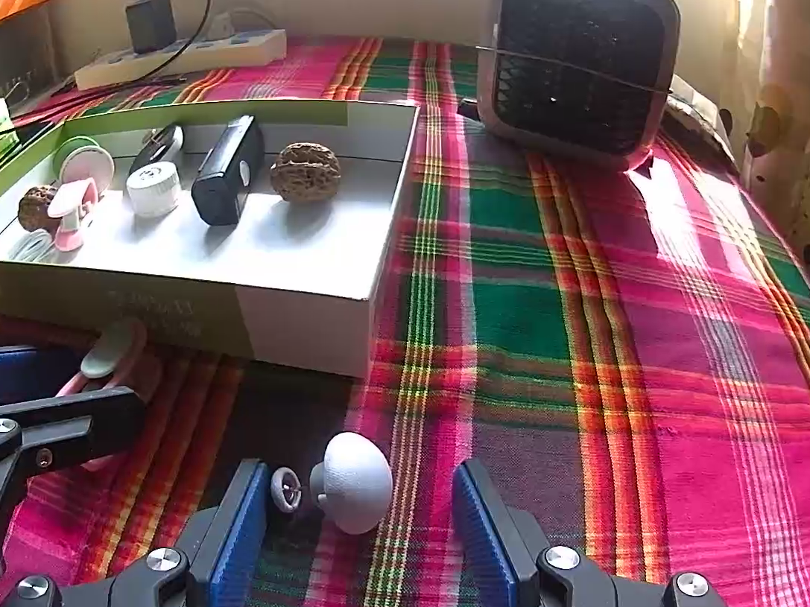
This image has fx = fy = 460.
> Keeping the grey square fan heater located at [577, 80] where it is, which way must the small white mushroom-shaped knob located at [354, 483] be moved to reach it, right or left?
right
> For reaching the small white mushroom-shaped knob located at [354, 483], does the grey square fan heater located at [577, 80] go up or down in the picture?
down
> Imagine the robot picked up the small white mushroom-shaped knob located at [354, 483] and placed it at the grey square fan heater located at [577, 80]. Would it have moved the object closer to the camera or farther from the camera?
farther
> Would a 0.85 cm gap between the fingers be wide enough for the small white mushroom-shaped knob located at [354, 483]?
Nope
